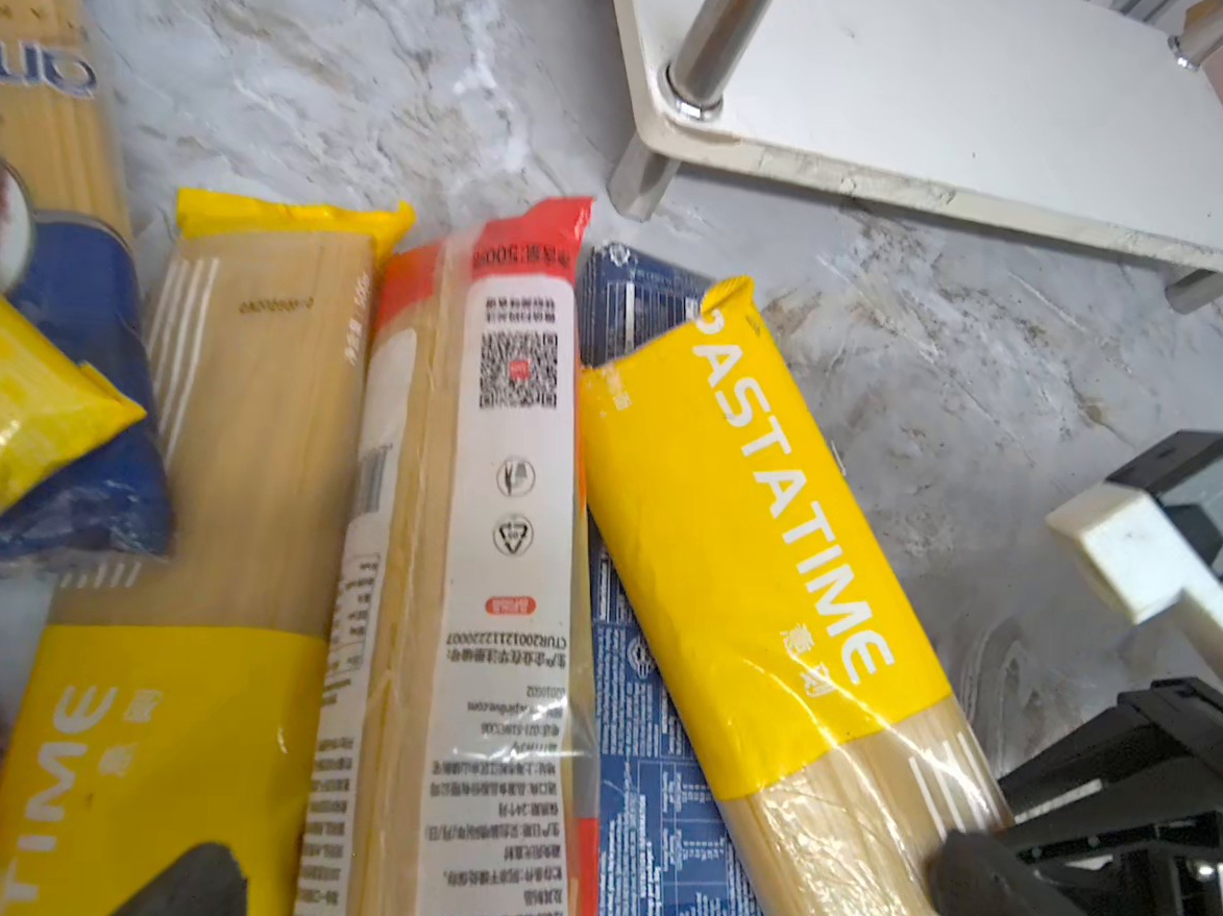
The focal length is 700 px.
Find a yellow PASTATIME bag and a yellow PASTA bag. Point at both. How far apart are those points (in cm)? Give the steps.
Yellow PASTATIME bag: at (165, 720), depth ≈ 18.5 cm
Yellow PASTA bag: at (839, 759), depth ≈ 22.0 cm
Gap across the image ≈ 19.1 cm
Depth gap = 22.0 - 18.5 = 3.5 cm
Total distance = sqrt(gap across the image^2 + depth gap^2) = sqrt(19.1^2 + 3.5^2) = 19.4 cm
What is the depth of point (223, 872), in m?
0.090
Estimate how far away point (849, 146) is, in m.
0.328
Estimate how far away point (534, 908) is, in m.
0.175
